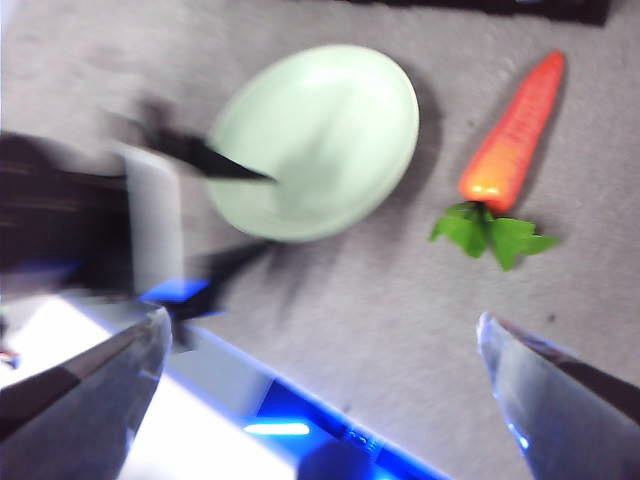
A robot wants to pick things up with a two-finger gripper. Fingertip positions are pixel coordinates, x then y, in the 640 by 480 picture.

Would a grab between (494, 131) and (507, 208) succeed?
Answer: No

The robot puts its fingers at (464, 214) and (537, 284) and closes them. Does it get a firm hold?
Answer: No

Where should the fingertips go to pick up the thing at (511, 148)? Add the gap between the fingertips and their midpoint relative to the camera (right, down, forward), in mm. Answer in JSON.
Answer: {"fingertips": [[475, 142], [548, 167]], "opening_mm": 57, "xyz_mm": [138, -64, 342]}

